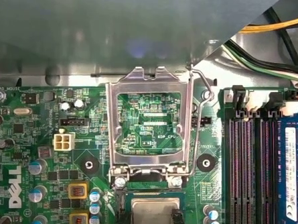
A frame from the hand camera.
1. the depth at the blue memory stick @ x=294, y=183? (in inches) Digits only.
6.1
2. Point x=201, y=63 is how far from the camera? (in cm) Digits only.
18.5
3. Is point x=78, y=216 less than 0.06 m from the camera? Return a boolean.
false
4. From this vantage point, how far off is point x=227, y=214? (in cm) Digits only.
17.3
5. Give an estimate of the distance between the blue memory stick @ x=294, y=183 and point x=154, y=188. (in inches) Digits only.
3.2
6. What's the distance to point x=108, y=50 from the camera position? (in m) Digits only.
0.116
